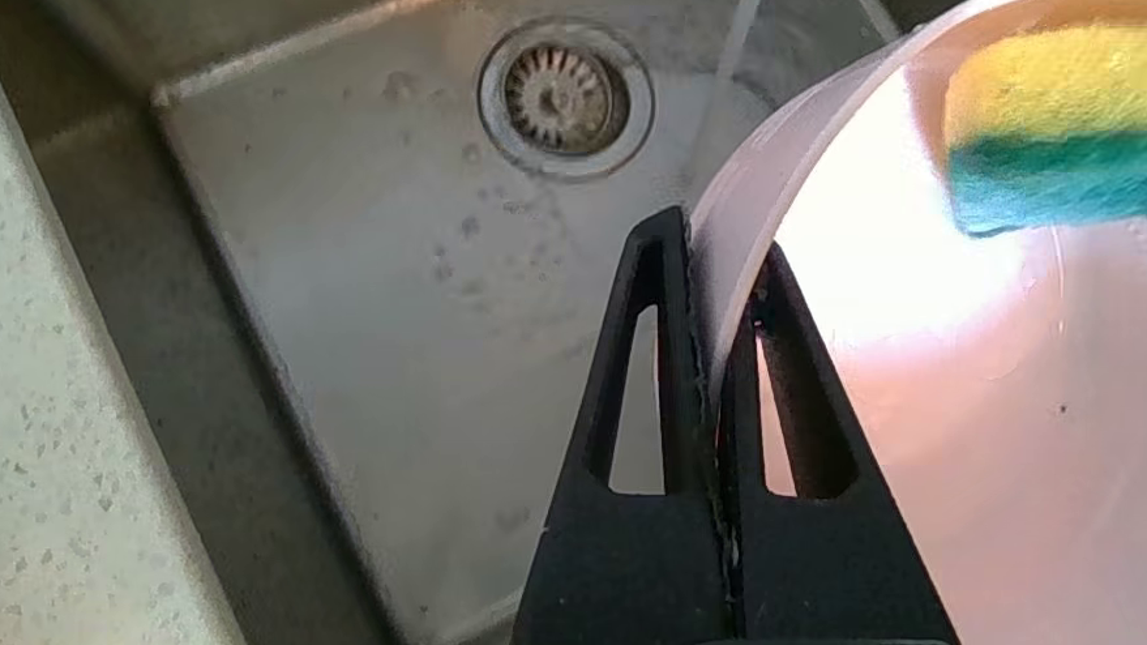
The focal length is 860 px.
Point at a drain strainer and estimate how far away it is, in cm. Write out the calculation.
Position in the image: (564, 81)
Edge pixels: (480, 99), (651, 99)
Size in the image = 651 - 480 = 171 px
Real size ~ 10.9 cm
Distance = focal length * real size / size in the image = 860 * 10.9 / 171 = 54.8 cm
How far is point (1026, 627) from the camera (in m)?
0.152
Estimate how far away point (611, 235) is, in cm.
53.1
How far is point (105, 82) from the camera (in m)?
0.412
